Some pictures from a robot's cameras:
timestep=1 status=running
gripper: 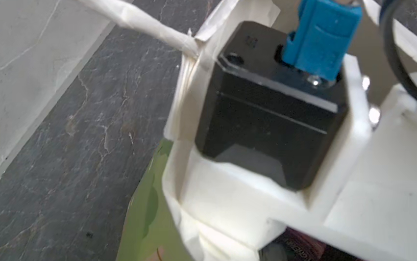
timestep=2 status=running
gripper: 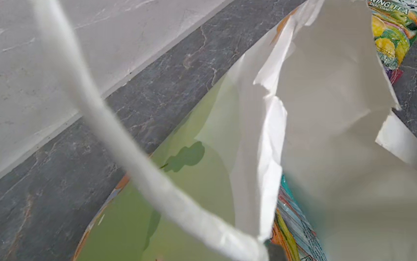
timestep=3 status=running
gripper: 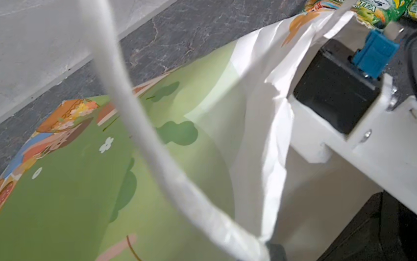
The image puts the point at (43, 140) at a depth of 21.1 cm.
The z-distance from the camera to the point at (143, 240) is 13.5 cm.
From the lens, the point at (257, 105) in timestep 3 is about 13.2 cm away.
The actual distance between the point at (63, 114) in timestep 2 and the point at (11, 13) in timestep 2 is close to 15.1 cm.
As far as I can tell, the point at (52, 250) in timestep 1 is 41.4 cm from the camera.
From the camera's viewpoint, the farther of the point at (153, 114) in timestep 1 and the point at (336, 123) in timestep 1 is the point at (153, 114) in timestep 1.
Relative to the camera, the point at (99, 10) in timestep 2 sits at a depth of 50.5 cm.
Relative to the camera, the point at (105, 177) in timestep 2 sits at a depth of 44.9 cm.
